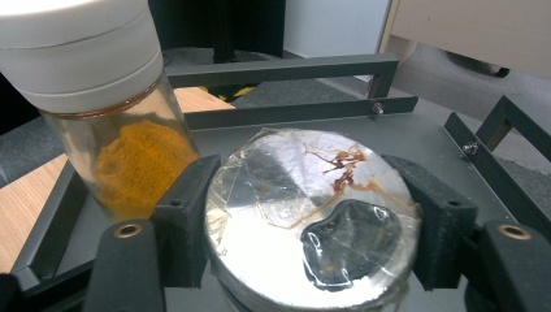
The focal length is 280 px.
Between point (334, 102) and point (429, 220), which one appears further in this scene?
point (334, 102)

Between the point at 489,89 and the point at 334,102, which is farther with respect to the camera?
the point at 489,89

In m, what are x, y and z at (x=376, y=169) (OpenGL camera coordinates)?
(0.025, -0.003, -0.070)

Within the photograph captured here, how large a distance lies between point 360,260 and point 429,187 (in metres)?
0.04

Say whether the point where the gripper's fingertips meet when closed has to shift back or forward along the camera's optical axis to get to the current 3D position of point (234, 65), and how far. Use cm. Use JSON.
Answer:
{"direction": "forward", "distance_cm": 10.0}

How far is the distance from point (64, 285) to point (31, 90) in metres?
0.07

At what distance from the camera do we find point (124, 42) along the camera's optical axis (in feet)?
0.31

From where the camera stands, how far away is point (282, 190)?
0.07 m

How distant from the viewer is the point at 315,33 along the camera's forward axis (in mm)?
1624

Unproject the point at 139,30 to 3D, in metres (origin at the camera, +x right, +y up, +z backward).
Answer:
(-0.047, 0.045, -0.099)

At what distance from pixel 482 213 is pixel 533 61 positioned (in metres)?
1.27

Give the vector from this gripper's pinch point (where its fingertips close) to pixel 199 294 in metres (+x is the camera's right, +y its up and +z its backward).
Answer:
(-0.050, -0.067, -0.042)

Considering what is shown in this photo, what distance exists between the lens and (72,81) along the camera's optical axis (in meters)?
0.09

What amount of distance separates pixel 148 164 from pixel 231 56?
1652 millimetres

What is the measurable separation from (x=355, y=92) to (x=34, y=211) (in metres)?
1.52

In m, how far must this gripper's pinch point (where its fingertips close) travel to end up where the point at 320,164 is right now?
0.04

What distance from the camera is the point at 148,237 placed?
2.45 inches

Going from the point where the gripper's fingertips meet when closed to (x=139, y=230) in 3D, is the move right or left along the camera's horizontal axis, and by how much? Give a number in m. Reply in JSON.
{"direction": "left", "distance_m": 0.040}

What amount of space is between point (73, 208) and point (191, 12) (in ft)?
5.39

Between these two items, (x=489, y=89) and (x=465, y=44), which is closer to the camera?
(x=465, y=44)

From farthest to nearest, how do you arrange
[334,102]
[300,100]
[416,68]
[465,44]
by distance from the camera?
[416,68] → [300,100] → [465,44] → [334,102]

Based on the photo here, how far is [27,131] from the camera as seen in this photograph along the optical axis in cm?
136.9

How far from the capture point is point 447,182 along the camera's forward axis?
0.20 metres

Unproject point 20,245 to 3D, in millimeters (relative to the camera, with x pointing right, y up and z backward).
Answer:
(-280, -97, -310)

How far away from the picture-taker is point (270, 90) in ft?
5.30

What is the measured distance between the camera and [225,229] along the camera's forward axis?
0.203ft

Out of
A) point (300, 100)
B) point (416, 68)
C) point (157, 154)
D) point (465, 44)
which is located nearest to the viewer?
point (157, 154)
